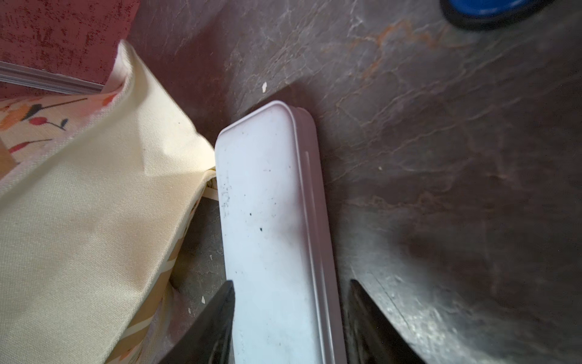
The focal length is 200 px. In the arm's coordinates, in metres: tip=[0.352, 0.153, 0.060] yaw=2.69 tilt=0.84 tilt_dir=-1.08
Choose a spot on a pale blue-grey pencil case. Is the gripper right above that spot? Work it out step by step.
Pale blue-grey pencil case: at (270, 205)
Spot straight below the gripper: (315, 277)
Offset right in the picture ~ -0.030 m
Offset up in the picture ~ 0.034 m
Picture right, in the arm's axes = (cos(yaw), sin(yaw)) = (cos(2.69), sin(2.69)) = (-0.900, 0.436)
Picture up, in the arm's axes = (-sin(yaw), cos(yaw)) = (-0.436, -0.900)
Move = offset right * picture right + offset up * picture up = -0.030 * (-0.900, 0.436) + 0.034 * (-0.436, -0.900) = (0.012, -0.044) m
New position = tip + move = (0.352, 0.153) + (0.012, -0.044) = (0.364, 0.109) m
Distance to move = sqrt(0.012**2 + (-0.044)**2) = 0.046 m
Lined up (within 0.02 m)? 0.046 >= 0.02, so no
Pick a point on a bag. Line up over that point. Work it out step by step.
Bag: at (79, 205)
Spot straight below the gripper: (315, 277)
Offset right in the picture ~ -0.147 m
Offset up in the picture ~ 0.031 m
Picture right, in the arm's axes = (cos(yaw), sin(yaw)) = (cos(2.69), sin(2.69)) = (-0.900, 0.436)
Picture up, in the arm's axes = (-sin(yaw), cos(yaw)) = (-0.436, -0.900)
Move = offset right * picture right + offset up * picture up = -0.147 * (-0.900, 0.436) + 0.031 * (-0.436, -0.900) = (0.119, -0.092) m
New position = tip + move = (0.352, 0.153) + (0.119, -0.092) = (0.471, 0.061) m
Distance to move = sqrt(0.119**2 + (-0.092)**2) = 0.150 m
Lined up already (within 0.02 m)? 0.150 >= 0.02, so no
